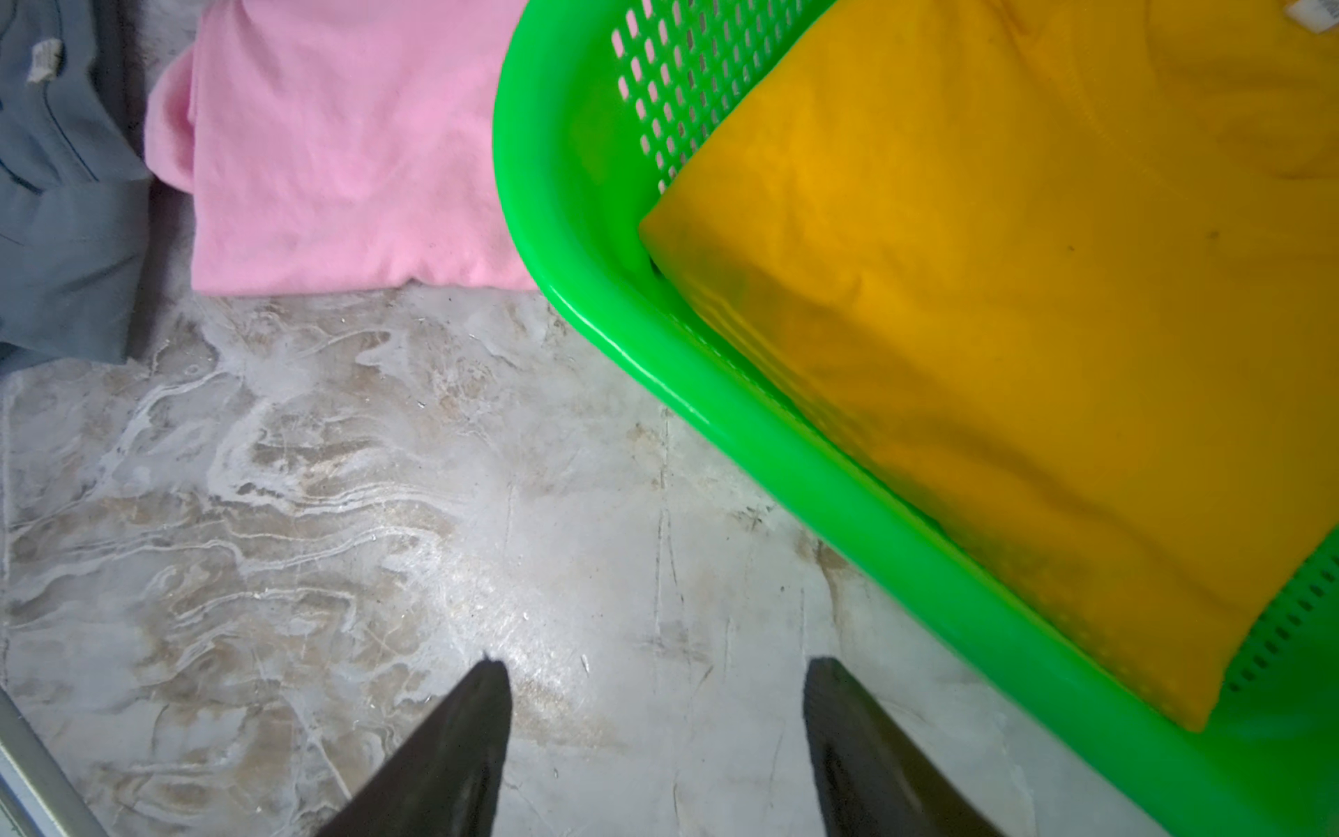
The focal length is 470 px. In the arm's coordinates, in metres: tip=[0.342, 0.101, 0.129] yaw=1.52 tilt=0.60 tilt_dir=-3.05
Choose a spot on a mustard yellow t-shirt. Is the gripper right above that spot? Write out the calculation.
Mustard yellow t-shirt: at (1001, 224)
Going straight down, the gripper lands at: (686, 573)
Error right in the picture ≈ 0.122 m
Error up in the picture ≈ 0.130 m
Picture right, in the arm's axes = (cos(yaw), sin(yaw)) = (cos(1.52), sin(1.52)) = (0.051, 0.999)
Picture up, in the arm's axes = (-sin(yaw), cos(yaw)) = (-0.999, 0.051)
Move = error right × picture right + error up × picture up = 0.122 × (0.051, 0.999) + 0.130 × (-0.999, 0.051) = (-0.124, 0.129) m
Target = tip + move = (0.342, 0.101) + (-0.124, 0.129) = (0.218, 0.230) m
Length of the move = √((-0.124)² + 0.129²) = 0.179 m
Lined up (within 0.02 m)? 0.179 ≥ 0.02, so no
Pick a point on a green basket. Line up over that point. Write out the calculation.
Green basket: at (625, 77)
Going straight down, the gripper lands at: (686, 573)
Error right in the picture ≈ -0.016 m
Error up in the picture ≈ 0.156 m
Picture right, in the arm's axes = (cos(yaw), sin(yaw)) = (cos(1.52), sin(1.52)) = (0.051, 0.999)
Picture up, in the arm's axes = (-sin(yaw), cos(yaw)) = (-0.999, 0.051)
Move = error right × picture right + error up × picture up = -0.016 × (0.051, 0.999) + 0.156 × (-0.999, 0.051) = (-0.157, -0.008) m
Target = tip + move = (0.342, 0.101) + (-0.157, -0.008) = (0.185, 0.093) m
Length of the move = √((-0.157)² + (-0.008)²) = 0.157 m
Lined up to begin with (within 0.02 m)? 0.157 ≥ 0.02, so no
